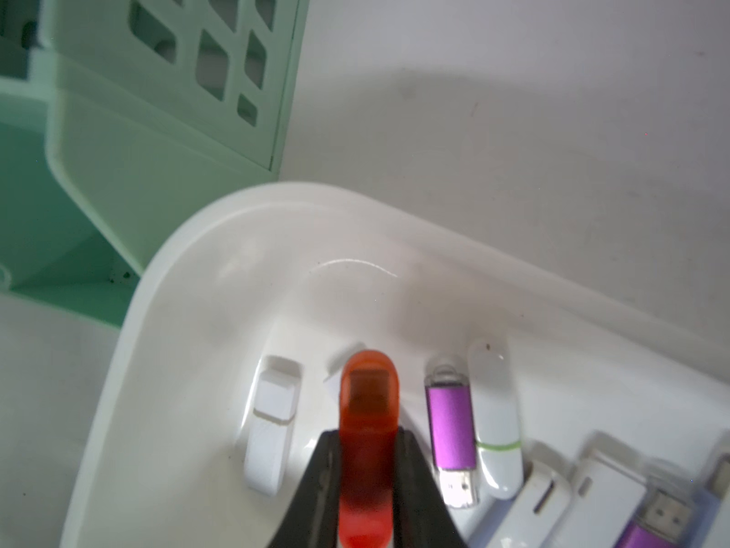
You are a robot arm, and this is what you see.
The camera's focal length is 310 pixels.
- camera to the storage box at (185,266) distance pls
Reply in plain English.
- The estimated depth of the storage box at (185,266) from the camera is 8.3 cm.
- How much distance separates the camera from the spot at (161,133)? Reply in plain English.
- In camera coordinates, the spot at (161,133) has a depth of 8.1 cm.
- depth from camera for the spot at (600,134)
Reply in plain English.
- In this image, the depth of the spot at (600,134) is roughly 11.8 cm.
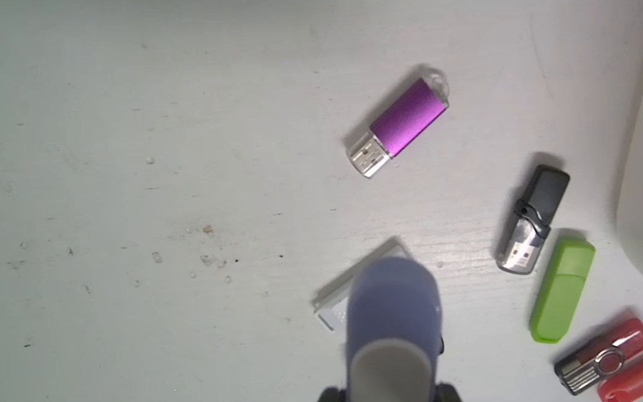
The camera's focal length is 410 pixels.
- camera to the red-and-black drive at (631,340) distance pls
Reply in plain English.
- The estimated depth of the red-and-black drive at (631,340) from the camera is 20.9 cm.
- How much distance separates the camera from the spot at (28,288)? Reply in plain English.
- In camera coordinates, the spot at (28,288) has a depth of 22.2 cm.
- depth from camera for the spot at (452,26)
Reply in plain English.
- In this image, the depth of the spot at (452,26) is roughly 16.4 cm.
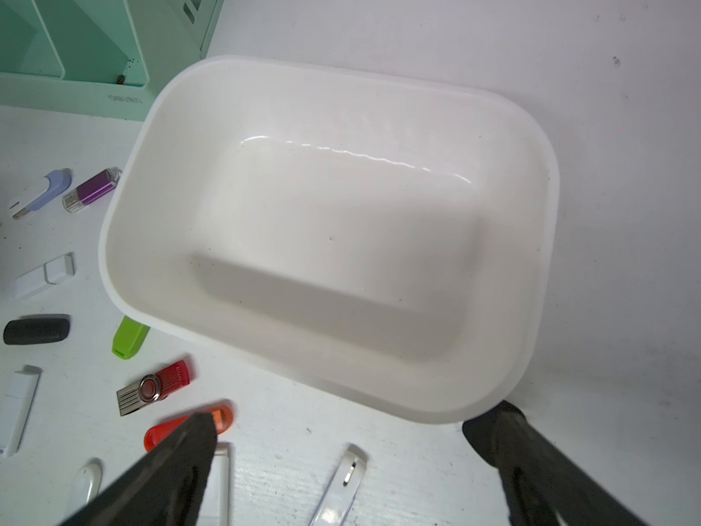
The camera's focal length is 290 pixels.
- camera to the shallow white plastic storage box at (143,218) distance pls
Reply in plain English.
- The estimated depth of the shallow white plastic storage box at (143,218) from the camera is 19.6 cm.
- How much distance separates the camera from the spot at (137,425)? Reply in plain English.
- In camera coordinates, the spot at (137,425) has a depth of 21.0 cm.
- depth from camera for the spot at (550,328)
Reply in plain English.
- In this image, the depth of the spot at (550,328) is roughly 19.3 cm.
